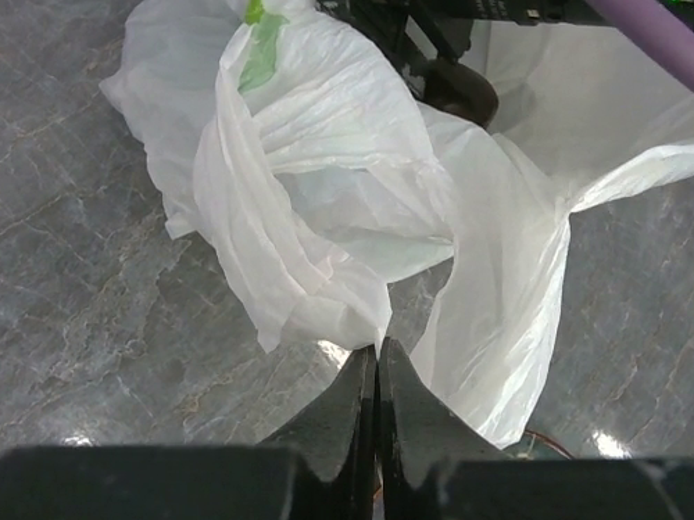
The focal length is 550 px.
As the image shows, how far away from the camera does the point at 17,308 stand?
0.282m

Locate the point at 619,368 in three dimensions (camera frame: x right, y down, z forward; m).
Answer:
(0.215, 0.085, 0.410)

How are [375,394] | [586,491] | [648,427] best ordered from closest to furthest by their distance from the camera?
1. [586,491]
2. [375,394]
3. [648,427]

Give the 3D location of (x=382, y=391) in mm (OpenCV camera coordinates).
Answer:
(7, 27, 109)

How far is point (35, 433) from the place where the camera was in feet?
0.919

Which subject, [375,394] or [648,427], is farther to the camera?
[648,427]

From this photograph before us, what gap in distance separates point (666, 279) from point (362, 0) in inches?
14.09

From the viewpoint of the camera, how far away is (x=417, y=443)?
8.0 centimetres

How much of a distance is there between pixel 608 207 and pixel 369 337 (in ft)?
1.141

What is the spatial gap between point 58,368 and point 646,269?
41.9 cm

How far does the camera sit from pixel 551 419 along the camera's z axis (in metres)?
0.385

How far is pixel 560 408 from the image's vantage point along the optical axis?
388 millimetres

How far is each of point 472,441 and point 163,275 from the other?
256 mm

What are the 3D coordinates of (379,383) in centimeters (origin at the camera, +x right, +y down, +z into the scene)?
(0.7, 2.6, 11.4)

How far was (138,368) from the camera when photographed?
0.298 metres

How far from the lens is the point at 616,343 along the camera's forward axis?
410mm

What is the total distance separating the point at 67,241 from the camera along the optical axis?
0.958 ft

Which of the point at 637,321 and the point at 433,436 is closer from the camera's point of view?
the point at 433,436

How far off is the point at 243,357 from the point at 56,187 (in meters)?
0.133

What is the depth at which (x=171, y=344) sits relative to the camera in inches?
12.00

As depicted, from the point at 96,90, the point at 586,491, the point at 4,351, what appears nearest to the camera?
the point at 586,491

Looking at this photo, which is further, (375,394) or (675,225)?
(675,225)
